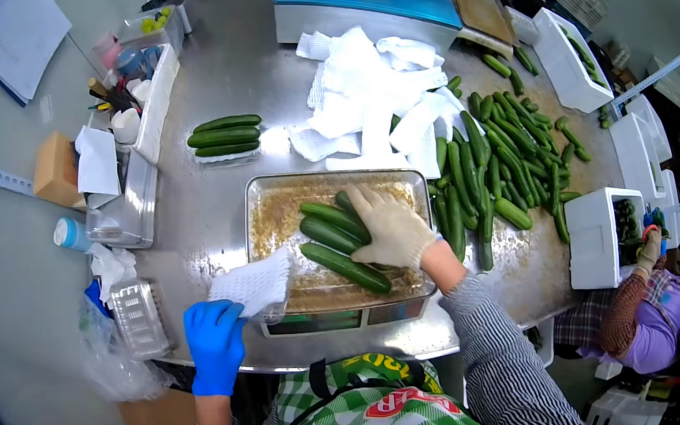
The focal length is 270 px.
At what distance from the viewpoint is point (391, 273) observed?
0.460 m

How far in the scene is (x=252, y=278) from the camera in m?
0.373

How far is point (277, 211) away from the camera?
464 mm

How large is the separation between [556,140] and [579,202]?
11.10 inches

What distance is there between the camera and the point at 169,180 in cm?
56.5

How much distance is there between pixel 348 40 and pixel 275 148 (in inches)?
12.85

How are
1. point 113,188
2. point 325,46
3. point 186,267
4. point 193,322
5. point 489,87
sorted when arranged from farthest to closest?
point 489,87
point 325,46
point 186,267
point 113,188
point 193,322

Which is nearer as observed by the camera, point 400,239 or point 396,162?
point 400,239

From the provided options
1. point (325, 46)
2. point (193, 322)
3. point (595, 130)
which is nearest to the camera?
point (193, 322)

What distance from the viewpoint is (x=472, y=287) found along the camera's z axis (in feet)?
1.070

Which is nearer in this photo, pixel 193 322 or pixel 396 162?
pixel 193 322

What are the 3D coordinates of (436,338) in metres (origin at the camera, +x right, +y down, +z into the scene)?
(0.222, 0.298, 0.554)

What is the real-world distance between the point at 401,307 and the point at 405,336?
11.2cm

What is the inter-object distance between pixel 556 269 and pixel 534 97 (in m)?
0.636

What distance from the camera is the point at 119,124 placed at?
42.9 cm

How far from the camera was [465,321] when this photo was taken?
0.324m

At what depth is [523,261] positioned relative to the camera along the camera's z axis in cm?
62.3

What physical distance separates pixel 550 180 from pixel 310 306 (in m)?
0.792

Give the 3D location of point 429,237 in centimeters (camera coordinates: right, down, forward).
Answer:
(12.1, 3.4, 35.4)

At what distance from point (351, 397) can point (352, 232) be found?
255 mm

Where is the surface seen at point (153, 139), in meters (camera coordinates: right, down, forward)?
(-0.455, -0.172, 0.526)

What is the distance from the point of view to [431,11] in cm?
53.9

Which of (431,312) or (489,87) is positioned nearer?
(431,312)
